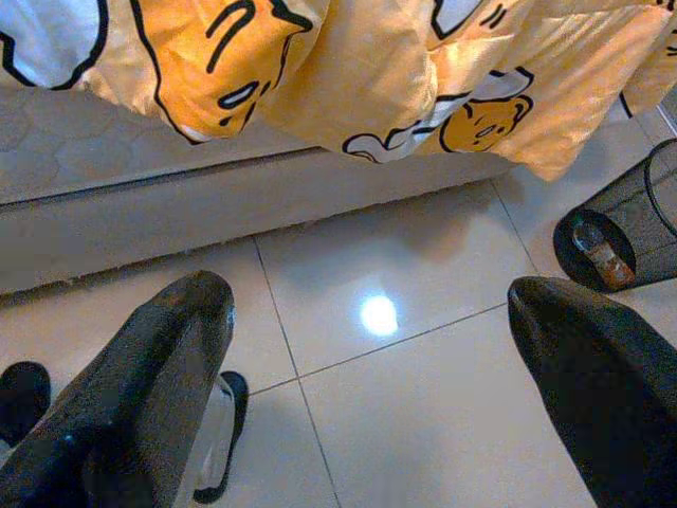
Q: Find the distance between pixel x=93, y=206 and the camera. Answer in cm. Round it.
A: Estimated at 49 centimetres.
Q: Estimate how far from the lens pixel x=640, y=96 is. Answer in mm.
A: It's about 706 millimetres away.
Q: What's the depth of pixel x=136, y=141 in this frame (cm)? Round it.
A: 42 centimetres, roughly.
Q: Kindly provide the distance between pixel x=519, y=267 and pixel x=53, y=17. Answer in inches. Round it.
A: About 34 inches apart.
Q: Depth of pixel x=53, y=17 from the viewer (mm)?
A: Looks like 268 millimetres.
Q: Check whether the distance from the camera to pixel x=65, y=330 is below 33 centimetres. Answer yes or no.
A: no
